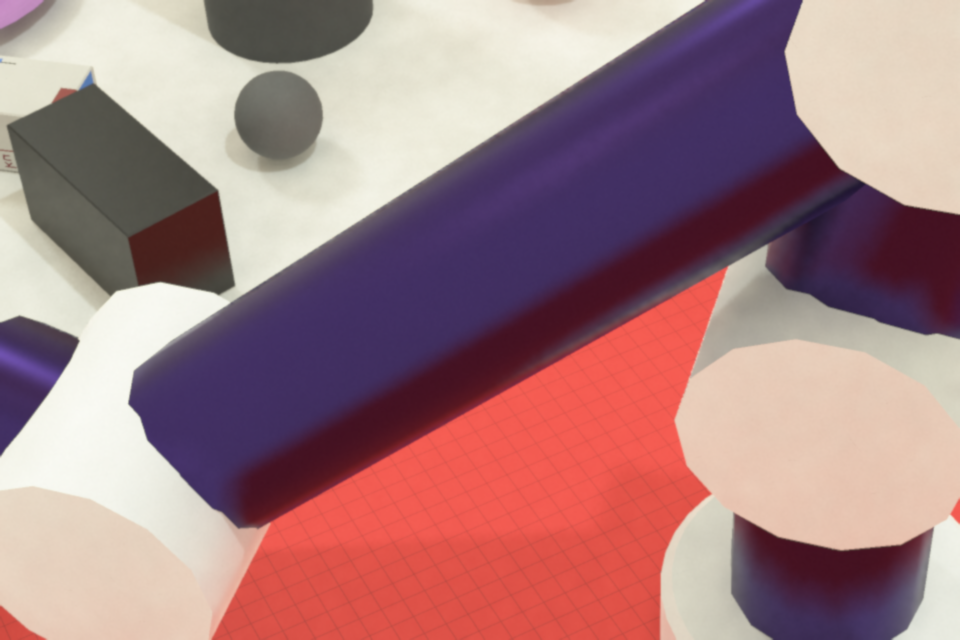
| range the point at (70, 115) to the box at (119, 197) | 0.067 meters. |
| d(the ball at (278, 114), the point at (206, 590)) | 0.353 meters. |
| deeper object, the point at (206, 590) vs the ball at (278, 114) | The ball at (278, 114). |
| the point at (498, 5) camera range | 1.102 meters. |
| distance from the point at (890, 364) to the point at (850, 419) | 0.027 meters. |
| the point at (498, 5) → the point at (629, 151) length | 0.521 meters. |
| depth of the point at (890, 364) | 0.620 meters. |
| the box at (119, 197) or the point at (629, 151) farther away | The box at (119, 197). |
